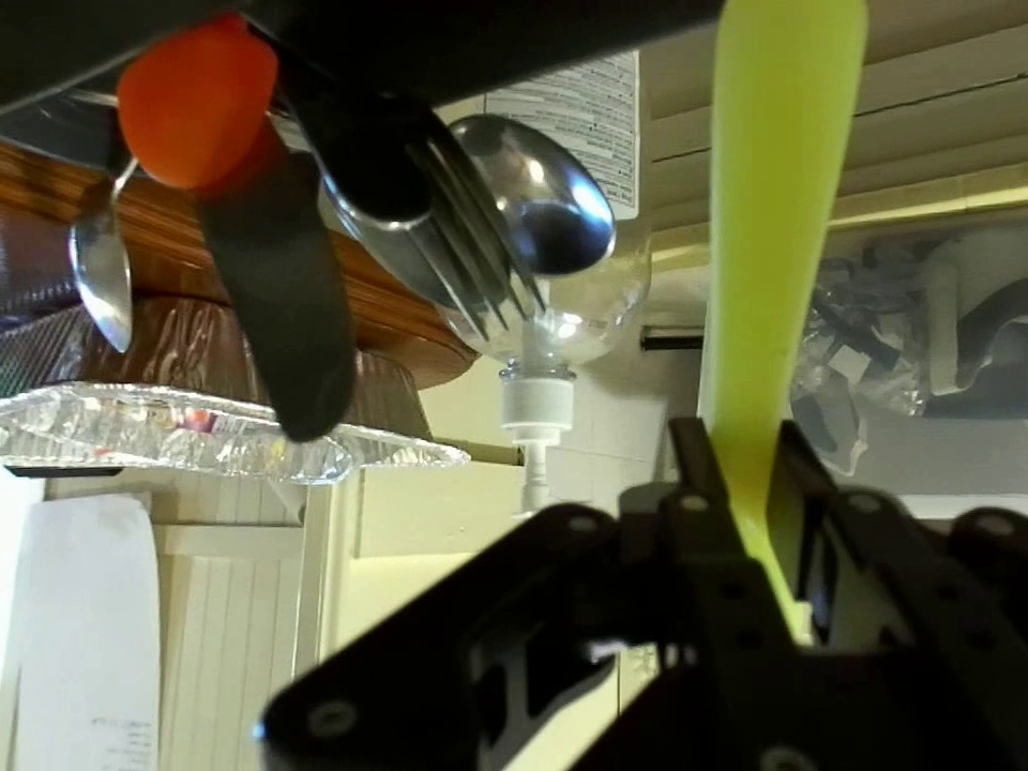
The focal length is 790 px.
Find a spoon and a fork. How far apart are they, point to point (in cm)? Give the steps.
Spoon: pixel (553, 198), depth: about 20.9 cm
Fork: pixel (479, 215), depth: about 20.1 cm
Difference across the image: about 2.0 cm
Depth difference = 20.9 - 20.1 = 0.8 cm
Straight-line distance = sqrt(difference across the image^2 + depth difference^2) = sqrt(2.0^2 + 0.8^2) = 2.2 cm
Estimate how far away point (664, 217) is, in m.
0.815
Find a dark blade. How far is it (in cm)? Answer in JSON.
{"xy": [290, 301], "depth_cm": 14.1}
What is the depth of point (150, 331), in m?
0.369
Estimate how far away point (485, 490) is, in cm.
78.8
